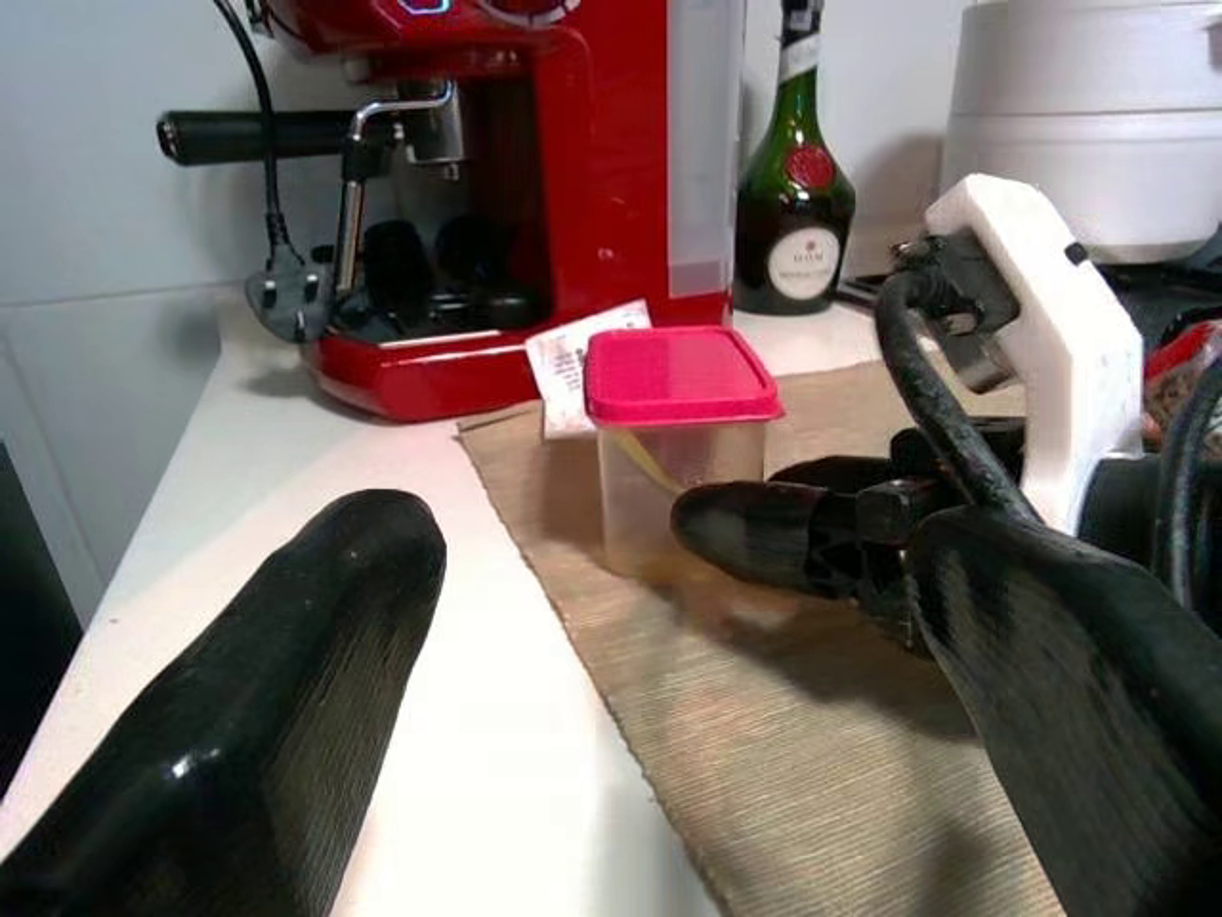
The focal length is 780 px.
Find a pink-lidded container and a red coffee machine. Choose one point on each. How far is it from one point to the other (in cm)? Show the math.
Pink-lidded container: pixel (680, 400), depth ≈ 24.9 cm
Red coffee machine: pixel (579, 119), depth ≈ 39.3 cm
Offset in the image plane ≈ 15.9 cm
Depth offset = 39.3 - 24.9 = 14.4 cm
Straight-line distance = sqrt(offset in the image plane^2 + depth offset^2) = sqrt(15.9^2 + 14.4^2) = 21.5 cm
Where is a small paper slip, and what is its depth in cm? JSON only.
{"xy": [554, 352], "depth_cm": 42.6}
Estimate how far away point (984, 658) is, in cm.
8.7
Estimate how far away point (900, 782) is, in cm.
17.8
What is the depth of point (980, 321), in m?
0.159
